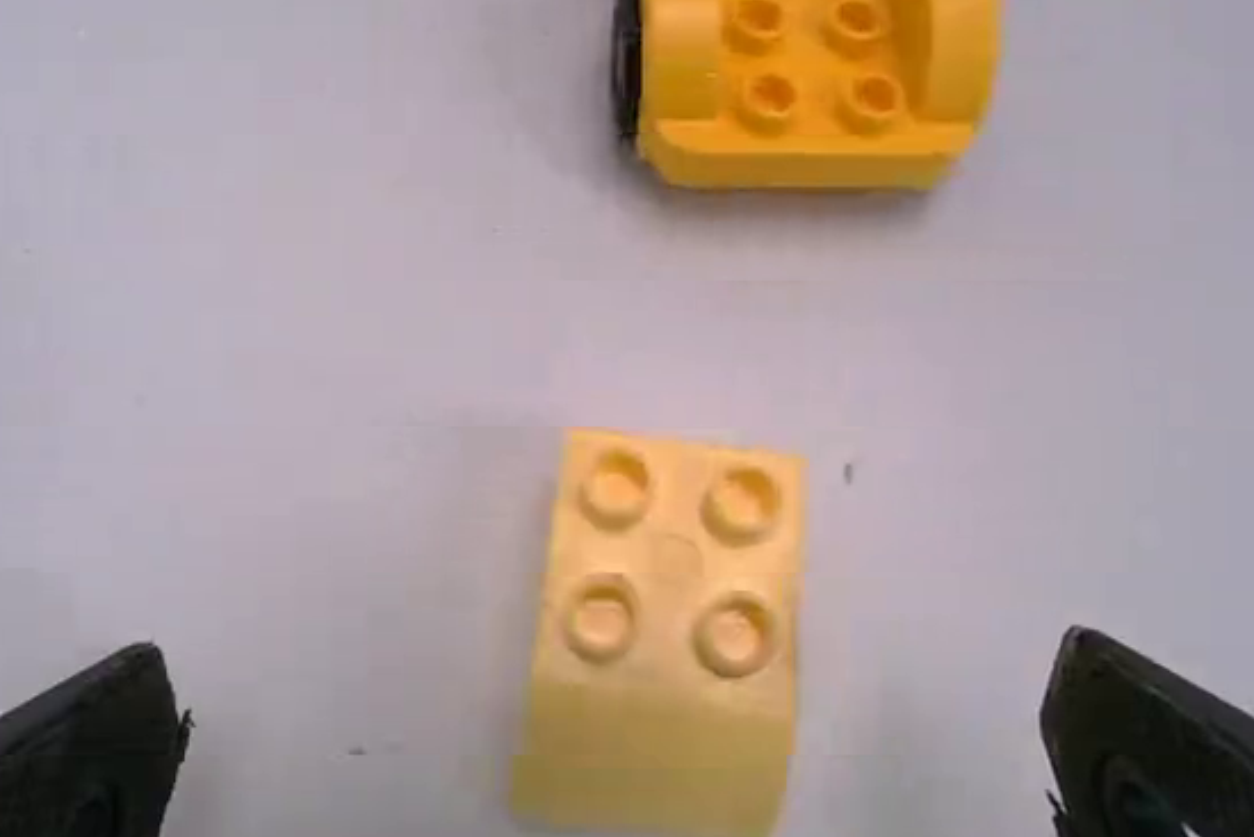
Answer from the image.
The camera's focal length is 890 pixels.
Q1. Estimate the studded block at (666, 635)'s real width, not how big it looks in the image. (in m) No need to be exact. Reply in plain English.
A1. A grasp on the studded block at (666, 635) requires a jaw opening of about 0.03 metres.

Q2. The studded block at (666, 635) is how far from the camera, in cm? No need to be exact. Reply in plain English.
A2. The studded block at (666, 635) is at a depth of 11 centimetres.

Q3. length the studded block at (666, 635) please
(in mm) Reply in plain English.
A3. The longest side of the studded block at (666, 635) is approximately 51 millimetres.

